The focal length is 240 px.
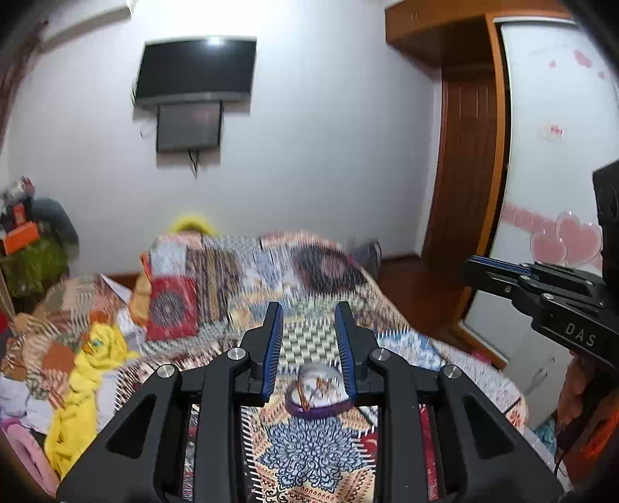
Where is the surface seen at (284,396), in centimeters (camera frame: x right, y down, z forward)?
(-4.0, 22.4, 31.1)

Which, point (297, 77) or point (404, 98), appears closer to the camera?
point (297, 77)

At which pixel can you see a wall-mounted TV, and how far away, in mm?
(194, 72), 974 mm

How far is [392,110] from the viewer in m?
1.644

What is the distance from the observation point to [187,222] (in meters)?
1.360

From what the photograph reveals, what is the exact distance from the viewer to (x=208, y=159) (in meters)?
1.294

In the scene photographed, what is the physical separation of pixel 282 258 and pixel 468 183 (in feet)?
5.653

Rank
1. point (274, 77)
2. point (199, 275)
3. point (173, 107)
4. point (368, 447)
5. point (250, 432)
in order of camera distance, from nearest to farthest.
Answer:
point (368, 447) < point (250, 432) < point (199, 275) < point (173, 107) < point (274, 77)

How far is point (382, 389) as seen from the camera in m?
0.063

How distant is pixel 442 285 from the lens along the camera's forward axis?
6.155ft

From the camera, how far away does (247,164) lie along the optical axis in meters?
1.408

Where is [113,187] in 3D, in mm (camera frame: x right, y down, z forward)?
(-1245, -387, 1073)

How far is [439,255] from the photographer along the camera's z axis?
2.024 meters

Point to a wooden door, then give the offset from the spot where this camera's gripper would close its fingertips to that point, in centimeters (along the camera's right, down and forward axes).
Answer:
(468, 181), offset (133.6, -60.9, 150.6)

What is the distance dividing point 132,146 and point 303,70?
1.207 m

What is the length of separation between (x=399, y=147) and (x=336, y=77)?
31.58 inches

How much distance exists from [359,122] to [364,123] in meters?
0.048

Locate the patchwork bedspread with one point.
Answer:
(310,457)

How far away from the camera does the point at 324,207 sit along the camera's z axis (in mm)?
1747

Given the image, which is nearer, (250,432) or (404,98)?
(250,432)

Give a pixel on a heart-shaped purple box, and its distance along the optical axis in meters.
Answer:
(318,398), 0.296 meters
